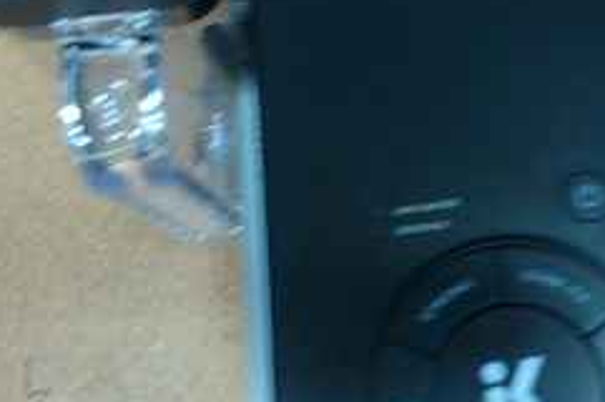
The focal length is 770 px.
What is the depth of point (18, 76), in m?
0.519
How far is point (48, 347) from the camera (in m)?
0.475
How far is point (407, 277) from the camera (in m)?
0.180
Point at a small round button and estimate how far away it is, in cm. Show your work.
Pixel: (518, 380)
Edge pixels: (438, 380), (598, 380)
Size in the image = 598 − 438 = 160 px
Physical size ≈ 3.6 cm
Depth = focal length × physical size ÷ size in the image = 770 × 3.6 ÷ 160 = 17.3 cm
